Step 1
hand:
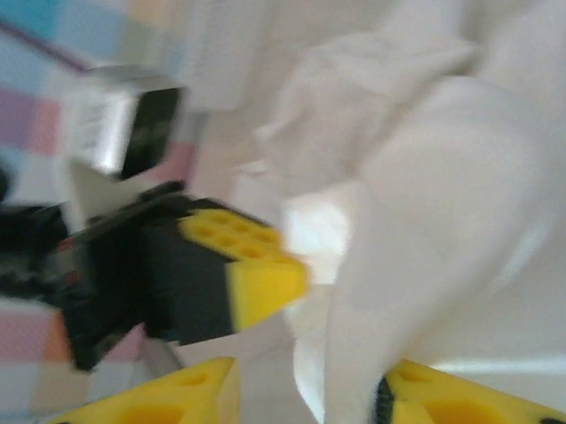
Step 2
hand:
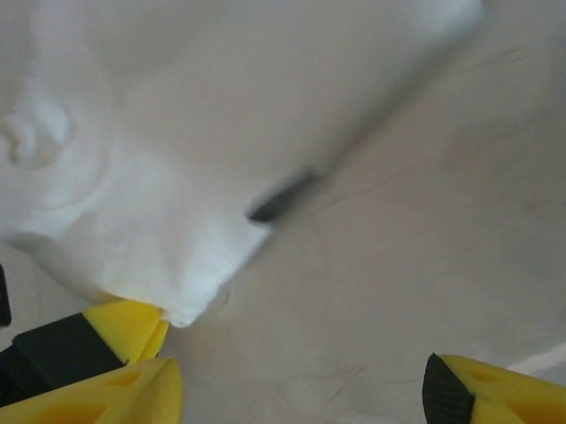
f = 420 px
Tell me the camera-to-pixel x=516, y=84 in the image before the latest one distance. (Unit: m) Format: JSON {"answer_m": 0.219}
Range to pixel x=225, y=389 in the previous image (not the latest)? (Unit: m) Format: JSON {"answer_m": 0.083}
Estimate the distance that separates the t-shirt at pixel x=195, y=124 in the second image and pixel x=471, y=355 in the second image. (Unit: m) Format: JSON {"answer_m": 0.170}
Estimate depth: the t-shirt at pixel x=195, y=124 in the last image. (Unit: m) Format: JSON {"answer_m": 0.219}
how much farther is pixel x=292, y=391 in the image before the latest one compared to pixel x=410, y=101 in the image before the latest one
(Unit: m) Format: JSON {"answer_m": 0.086}
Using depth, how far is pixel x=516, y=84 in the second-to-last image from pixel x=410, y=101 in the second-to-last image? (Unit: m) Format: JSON {"answer_m": 0.085}
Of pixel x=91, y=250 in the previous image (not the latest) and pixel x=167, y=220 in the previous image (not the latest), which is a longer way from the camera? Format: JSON {"answer": "pixel x=167, y=220 in the previous image (not the latest)"}
